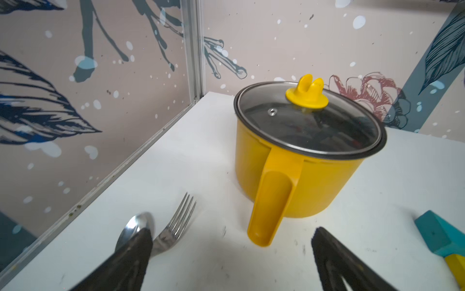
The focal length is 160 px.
Question: The steel fork at 175,227 - right of the hand or not? (yes/no)
Answer: no

Question: Give the along-axis distance from the fingertip plane to the steel fork at 175,227.
Answer: about 0.072 meters

